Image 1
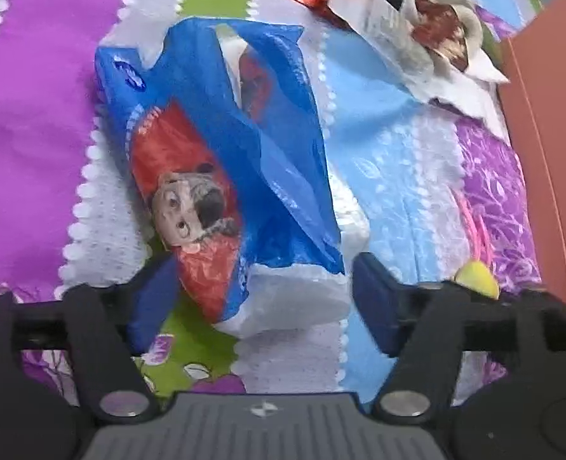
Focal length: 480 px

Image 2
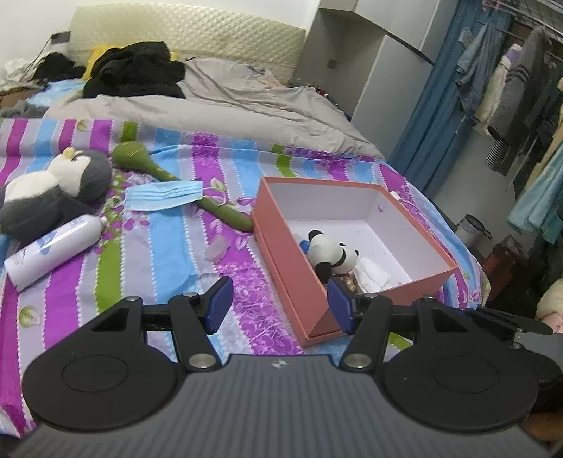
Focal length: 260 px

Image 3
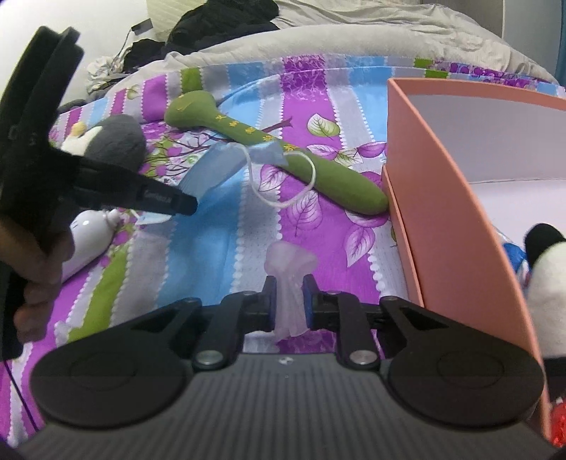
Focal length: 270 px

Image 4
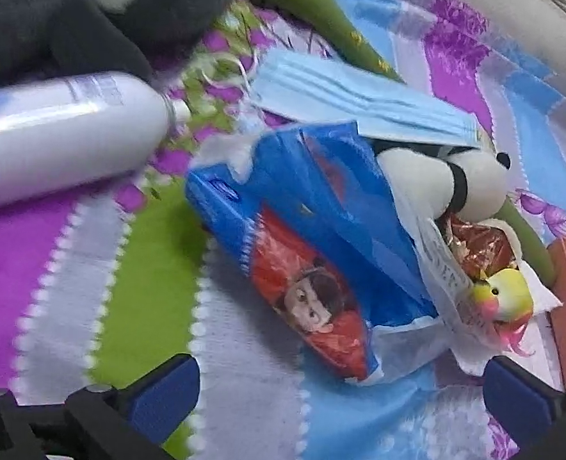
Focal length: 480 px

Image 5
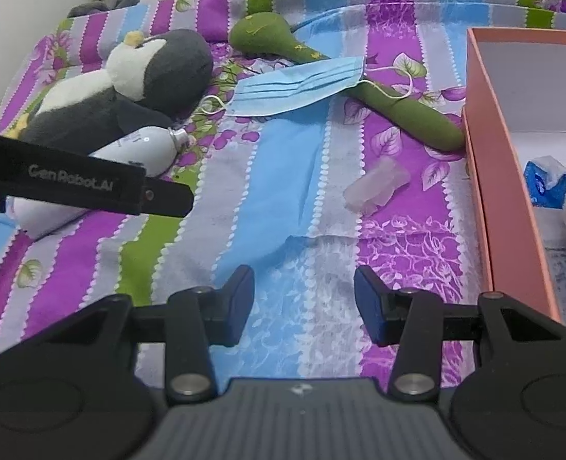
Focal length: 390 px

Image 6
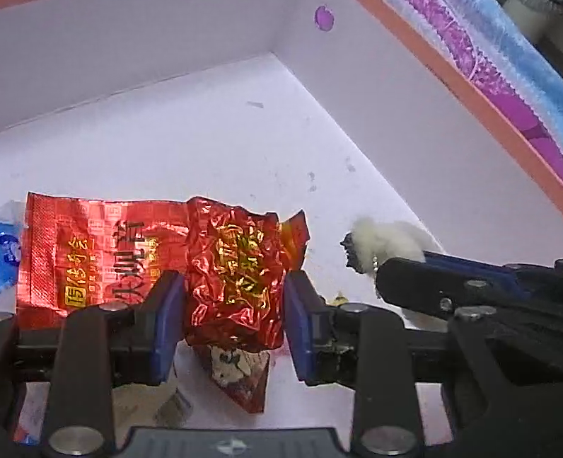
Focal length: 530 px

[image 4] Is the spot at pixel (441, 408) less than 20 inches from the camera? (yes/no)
yes

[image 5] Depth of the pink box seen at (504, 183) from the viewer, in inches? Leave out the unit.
8

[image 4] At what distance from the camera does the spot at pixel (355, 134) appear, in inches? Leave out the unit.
10

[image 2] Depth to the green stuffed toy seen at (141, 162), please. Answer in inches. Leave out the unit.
24

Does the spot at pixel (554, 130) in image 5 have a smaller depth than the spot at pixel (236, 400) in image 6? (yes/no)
no

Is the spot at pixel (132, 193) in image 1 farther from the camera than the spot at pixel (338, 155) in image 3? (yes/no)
no

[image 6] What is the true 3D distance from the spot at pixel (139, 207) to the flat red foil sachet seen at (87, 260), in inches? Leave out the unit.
1

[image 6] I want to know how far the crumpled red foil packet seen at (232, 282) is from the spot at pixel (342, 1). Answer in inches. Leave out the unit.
12

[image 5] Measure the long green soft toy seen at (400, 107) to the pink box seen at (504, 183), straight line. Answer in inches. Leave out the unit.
8

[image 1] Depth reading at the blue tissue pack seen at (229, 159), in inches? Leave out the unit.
8

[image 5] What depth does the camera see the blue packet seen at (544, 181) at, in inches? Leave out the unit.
10

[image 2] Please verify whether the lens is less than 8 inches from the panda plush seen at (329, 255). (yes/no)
no

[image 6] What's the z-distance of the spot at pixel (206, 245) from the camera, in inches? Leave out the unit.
6

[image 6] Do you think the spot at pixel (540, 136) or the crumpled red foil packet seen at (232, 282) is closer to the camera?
crumpled red foil packet seen at (232, 282)

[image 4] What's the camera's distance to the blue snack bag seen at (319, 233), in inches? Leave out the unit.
9

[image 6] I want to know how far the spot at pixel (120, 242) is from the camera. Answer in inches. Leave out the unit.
6

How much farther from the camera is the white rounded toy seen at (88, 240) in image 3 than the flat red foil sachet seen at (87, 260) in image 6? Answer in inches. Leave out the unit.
4

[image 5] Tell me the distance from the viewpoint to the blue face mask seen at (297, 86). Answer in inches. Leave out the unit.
17

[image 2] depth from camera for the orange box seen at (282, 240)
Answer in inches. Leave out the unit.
17

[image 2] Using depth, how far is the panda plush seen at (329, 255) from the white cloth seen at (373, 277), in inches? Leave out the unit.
5

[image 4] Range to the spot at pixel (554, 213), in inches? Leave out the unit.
16

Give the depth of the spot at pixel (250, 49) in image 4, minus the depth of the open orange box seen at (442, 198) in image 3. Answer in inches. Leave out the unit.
11

